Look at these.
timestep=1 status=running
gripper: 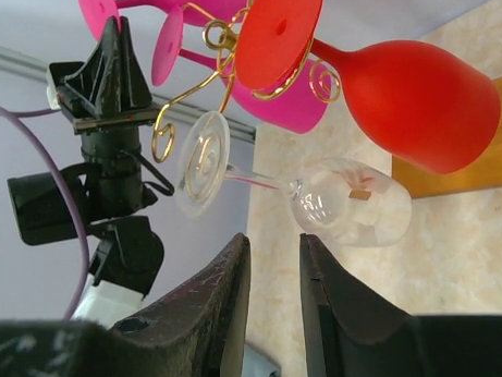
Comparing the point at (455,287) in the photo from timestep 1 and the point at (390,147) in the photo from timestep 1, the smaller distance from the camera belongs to the point at (390,147) in the photo from timestep 1.
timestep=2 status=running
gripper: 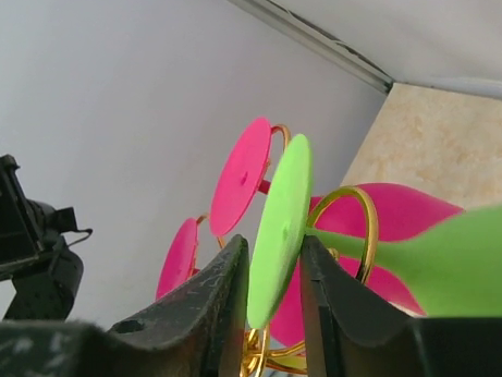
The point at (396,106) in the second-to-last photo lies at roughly 24.8 centimetres from the camera.
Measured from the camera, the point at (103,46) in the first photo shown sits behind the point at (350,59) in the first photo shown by 13.3 centimetres.
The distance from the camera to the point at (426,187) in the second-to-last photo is 50.6 centimetres.
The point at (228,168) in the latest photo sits 28.0 centimetres from the camera.
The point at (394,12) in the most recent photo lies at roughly 50.6 centimetres from the camera.
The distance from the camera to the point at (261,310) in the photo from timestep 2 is 15.0 centimetres.
